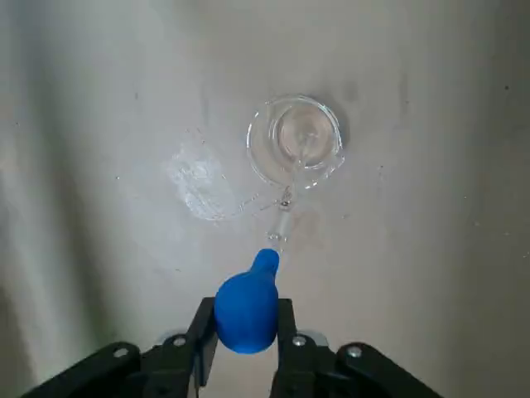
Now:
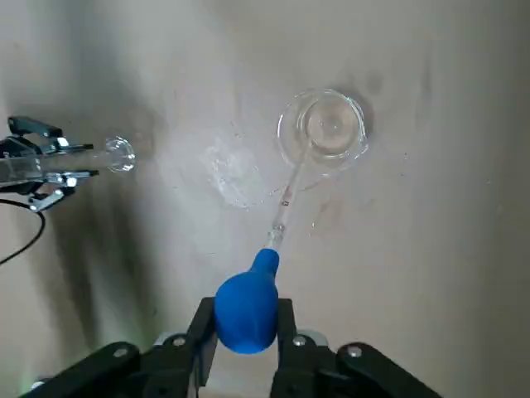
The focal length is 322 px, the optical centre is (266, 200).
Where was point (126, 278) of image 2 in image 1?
[81, 298]
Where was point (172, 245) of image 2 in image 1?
[133, 262]
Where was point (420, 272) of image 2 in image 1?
[396, 286]
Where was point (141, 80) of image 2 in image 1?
[94, 81]
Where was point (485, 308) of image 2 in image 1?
[461, 320]
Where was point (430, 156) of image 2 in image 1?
[407, 167]
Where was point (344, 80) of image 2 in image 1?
[319, 87]
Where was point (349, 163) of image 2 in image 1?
[324, 174]
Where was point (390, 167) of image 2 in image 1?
[366, 178]
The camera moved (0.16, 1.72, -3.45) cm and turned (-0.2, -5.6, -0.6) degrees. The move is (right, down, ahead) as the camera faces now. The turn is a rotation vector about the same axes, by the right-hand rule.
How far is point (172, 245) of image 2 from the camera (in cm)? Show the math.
In image 1: (133, 262)
Lens distortion: small
Corrected for the turn = (133, 262) rotated by (0.2, 5.6, 0.6) degrees = (168, 258)
Parallax in y = 258 - 245 = 13 px
Pixels from centre = 258 - 200 = 58 px
Depth = (focal length · move down - pixels from centre · move ahead) / parallax = (322 · 1.72 - 58 · (-3.45)) / 13 = (553.84 - (-200.1)) / 13 = 753.94 / 13 = 58.0 cm
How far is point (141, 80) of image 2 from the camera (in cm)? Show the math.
In image 1: (94, 81)
Lens distortion: small
Corrected for the turn = (94, 81) rotated by (0.2, 5.6, 0.6) degrees = (134, 84)
Parallax in x = 134 - 141 = -7 px, too small to triangulate
Estimated depth ≈ 51.2 cm
